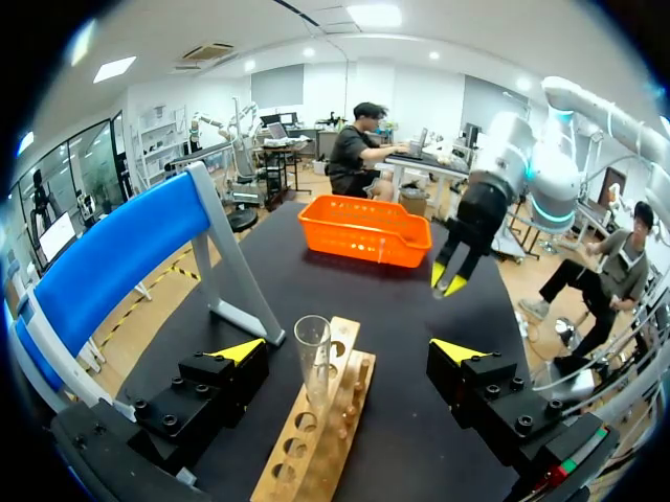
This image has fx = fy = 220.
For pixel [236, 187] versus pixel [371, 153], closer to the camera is pixel [371, 153].
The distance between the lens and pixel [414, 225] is 0.56 metres.
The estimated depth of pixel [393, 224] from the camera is 0.57 metres.
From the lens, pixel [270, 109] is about 4.59 metres away.
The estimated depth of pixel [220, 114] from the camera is 3.83 metres.
